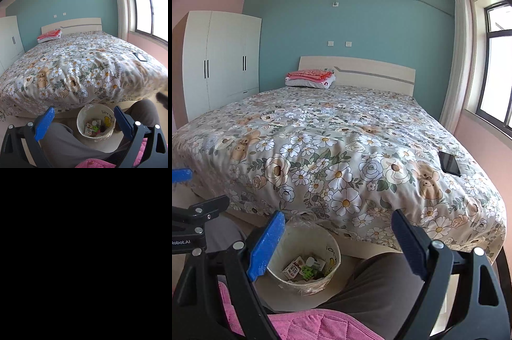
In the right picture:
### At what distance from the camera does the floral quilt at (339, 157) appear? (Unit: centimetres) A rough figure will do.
roughly 44 centimetres

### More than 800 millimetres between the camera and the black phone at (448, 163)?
no

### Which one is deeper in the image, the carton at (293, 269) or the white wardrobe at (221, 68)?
the white wardrobe

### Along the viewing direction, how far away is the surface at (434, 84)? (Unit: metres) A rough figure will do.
roughly 1.84 metres

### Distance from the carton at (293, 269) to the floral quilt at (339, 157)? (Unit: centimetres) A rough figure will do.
roughly 51 centimetres

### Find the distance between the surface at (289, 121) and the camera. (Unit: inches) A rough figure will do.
roughly 27 inches

